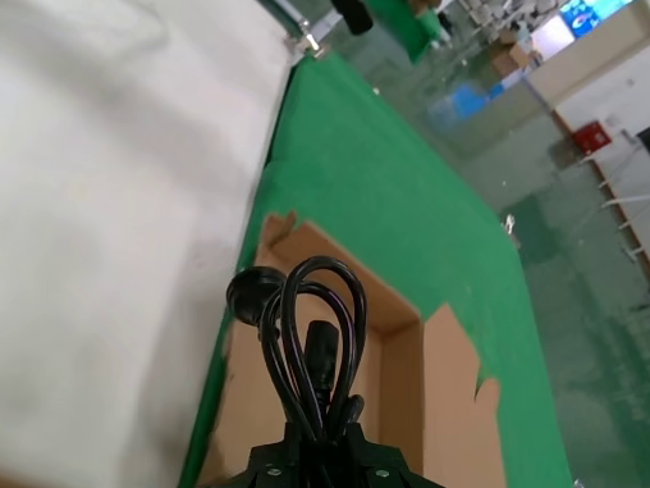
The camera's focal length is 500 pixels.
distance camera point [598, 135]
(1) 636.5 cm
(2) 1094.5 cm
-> 1
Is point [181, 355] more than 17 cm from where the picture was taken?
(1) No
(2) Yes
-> 2
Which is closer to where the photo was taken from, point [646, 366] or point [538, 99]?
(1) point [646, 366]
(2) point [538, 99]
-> 1
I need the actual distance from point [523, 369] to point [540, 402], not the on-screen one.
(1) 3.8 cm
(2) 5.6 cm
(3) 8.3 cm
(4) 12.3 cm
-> 2
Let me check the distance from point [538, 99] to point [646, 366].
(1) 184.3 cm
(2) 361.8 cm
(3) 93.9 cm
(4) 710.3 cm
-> 2
